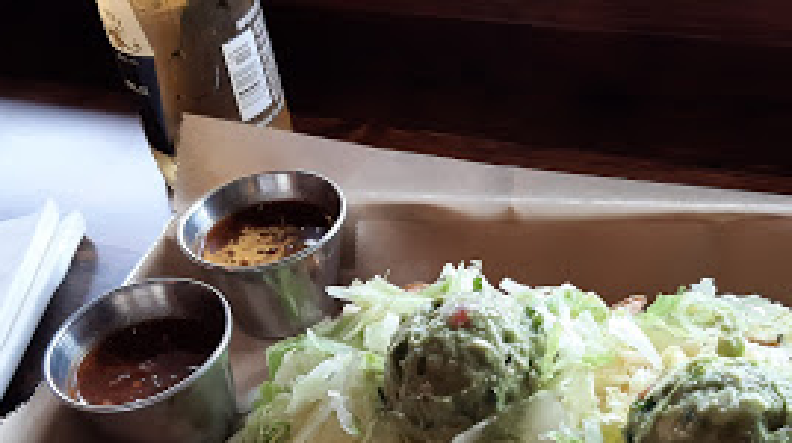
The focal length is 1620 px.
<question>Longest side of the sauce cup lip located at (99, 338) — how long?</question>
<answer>0.063 metres</answer>
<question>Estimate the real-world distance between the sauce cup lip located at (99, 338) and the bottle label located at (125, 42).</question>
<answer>0.120 metres</answer>
